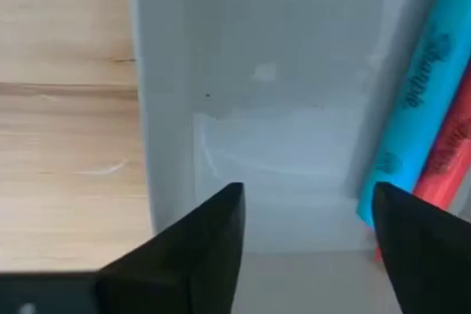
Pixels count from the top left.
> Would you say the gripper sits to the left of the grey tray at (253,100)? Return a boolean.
False
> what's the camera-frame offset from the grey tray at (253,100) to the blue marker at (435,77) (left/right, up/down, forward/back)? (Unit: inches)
Right by 2.4 inches; up by 0.3 inches; back by 0.3 inches
